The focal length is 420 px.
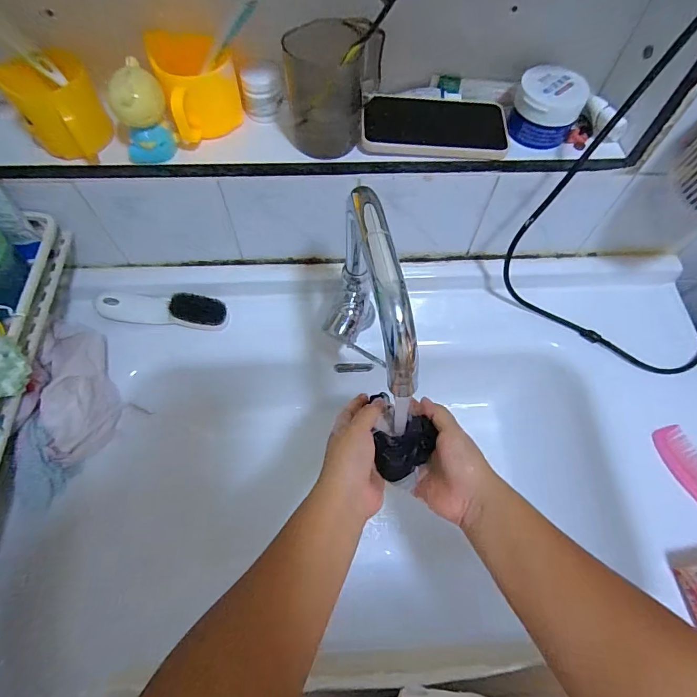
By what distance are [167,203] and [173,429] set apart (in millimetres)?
282

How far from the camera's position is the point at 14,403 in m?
0.41

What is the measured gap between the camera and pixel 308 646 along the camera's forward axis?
0.29 meters

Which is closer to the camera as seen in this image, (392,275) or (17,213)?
(392,275)

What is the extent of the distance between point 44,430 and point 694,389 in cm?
75.7

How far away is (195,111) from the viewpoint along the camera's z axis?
0.41 m

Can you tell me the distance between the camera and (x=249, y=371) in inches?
22.85

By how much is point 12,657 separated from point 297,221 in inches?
21.05

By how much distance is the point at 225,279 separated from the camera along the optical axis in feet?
1.79

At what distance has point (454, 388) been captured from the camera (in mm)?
653

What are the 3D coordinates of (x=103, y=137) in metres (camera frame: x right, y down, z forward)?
(-0.248, -0.214, 0.425)

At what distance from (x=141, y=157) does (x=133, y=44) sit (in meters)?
0.13

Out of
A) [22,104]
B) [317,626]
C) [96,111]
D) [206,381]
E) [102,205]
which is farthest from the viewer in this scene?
[206,381]

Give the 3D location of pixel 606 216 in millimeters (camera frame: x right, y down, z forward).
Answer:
(318, -163, 518)

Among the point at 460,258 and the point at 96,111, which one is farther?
the point at 460,258

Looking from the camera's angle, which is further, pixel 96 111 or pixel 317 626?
pixel 96 111

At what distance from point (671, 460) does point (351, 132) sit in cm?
50.9

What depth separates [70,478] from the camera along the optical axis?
18.11 inches

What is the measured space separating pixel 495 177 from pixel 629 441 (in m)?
0.34

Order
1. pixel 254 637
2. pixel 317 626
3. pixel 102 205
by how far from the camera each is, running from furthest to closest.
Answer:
pixel 102 205 → pixel 317 626 → pixel 254 637

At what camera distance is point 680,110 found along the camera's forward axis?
394 mm

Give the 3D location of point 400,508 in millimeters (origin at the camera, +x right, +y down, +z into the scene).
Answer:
(73, 225, 592)

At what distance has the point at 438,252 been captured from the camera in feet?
1.84
